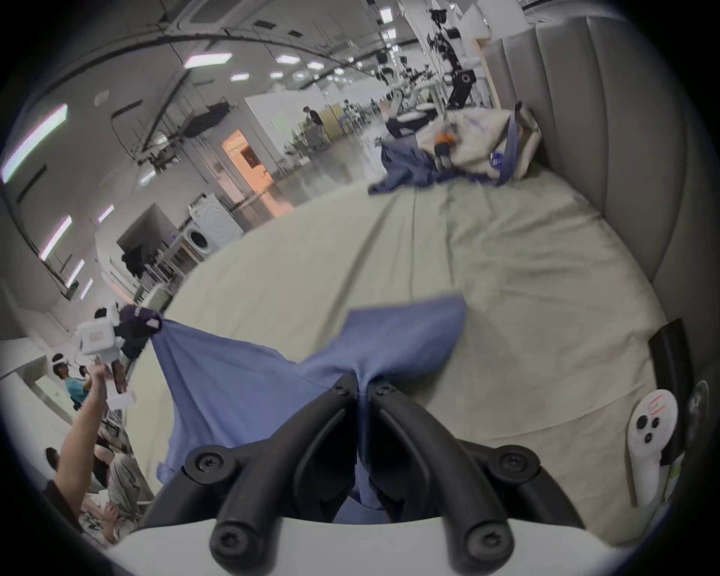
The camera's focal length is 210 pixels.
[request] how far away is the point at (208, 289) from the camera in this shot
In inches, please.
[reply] 30.1 in
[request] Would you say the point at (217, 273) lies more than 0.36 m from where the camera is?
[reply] yes
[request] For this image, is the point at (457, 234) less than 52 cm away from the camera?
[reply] yes
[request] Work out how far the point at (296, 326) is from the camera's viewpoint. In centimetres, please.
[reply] 36.3 cm
